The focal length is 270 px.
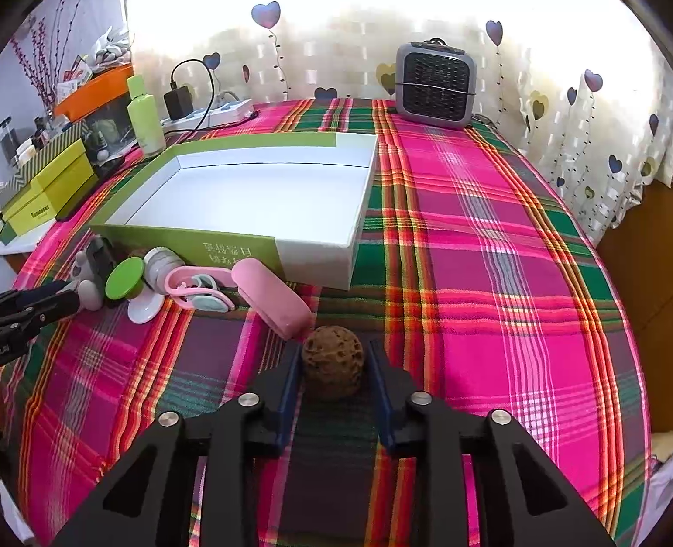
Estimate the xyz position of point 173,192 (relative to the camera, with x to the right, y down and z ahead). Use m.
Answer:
(-0.175, -0.089, 0.242)

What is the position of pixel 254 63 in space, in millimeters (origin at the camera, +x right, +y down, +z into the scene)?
(-172, -452, 425)

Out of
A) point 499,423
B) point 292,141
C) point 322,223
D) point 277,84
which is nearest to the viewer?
point 499,423

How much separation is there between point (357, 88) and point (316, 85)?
8.5 centimetres

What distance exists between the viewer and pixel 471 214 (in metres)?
0.198

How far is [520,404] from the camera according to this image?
101 mm

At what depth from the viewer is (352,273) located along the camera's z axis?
0.526 ft

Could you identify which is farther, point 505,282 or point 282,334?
point 505,282

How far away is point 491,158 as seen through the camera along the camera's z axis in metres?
0.276

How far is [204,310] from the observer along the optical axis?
0.143 m

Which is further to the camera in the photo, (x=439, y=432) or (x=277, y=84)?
(x=277, y=84)

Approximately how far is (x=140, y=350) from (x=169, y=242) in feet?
0.243

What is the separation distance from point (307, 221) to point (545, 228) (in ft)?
0.695

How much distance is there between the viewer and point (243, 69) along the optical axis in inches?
17.32

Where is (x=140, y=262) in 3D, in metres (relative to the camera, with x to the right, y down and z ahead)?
(-0.122, -0.008, 0.135)

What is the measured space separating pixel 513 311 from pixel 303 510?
155 mm

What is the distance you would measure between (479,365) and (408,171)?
19.0 cm

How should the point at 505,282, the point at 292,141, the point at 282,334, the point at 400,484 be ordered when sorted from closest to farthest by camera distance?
the point at 400,484 → the point at 282,334 → the point at 505,282 → the point at 292,141

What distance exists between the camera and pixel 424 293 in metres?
0.149

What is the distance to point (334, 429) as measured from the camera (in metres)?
0.104

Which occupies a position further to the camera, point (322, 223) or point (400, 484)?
point (322, 223)

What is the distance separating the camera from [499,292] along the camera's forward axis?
0.147 m
